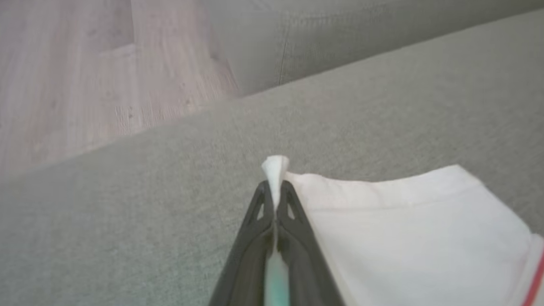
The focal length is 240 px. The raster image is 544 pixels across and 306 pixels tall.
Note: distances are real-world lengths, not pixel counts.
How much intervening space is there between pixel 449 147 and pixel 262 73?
26.7cm

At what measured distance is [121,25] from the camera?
0.903 metres

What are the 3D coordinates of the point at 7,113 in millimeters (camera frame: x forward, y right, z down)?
(701, -792, -120)

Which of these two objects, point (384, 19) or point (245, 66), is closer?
point (384, 19)

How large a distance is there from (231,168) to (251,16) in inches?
10.55

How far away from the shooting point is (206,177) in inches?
5.87

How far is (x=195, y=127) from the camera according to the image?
0.585ft

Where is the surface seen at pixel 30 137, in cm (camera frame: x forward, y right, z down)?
(64.9, -66.4, -4.3)

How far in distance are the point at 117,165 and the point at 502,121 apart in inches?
10.03

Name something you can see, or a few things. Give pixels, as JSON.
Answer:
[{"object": "white sleeve", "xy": [403, 227]}]

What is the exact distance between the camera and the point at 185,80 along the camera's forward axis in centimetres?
73.2

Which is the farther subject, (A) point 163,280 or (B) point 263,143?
(B) point 263,143

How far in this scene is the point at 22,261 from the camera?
0.419 feet

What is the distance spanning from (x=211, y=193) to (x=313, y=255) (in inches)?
3.49

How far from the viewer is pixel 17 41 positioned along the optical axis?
2.947 ft

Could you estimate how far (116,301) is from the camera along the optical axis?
111mm

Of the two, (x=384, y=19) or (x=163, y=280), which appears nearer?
(x=163, y=280)

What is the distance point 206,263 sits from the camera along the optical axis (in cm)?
11.8
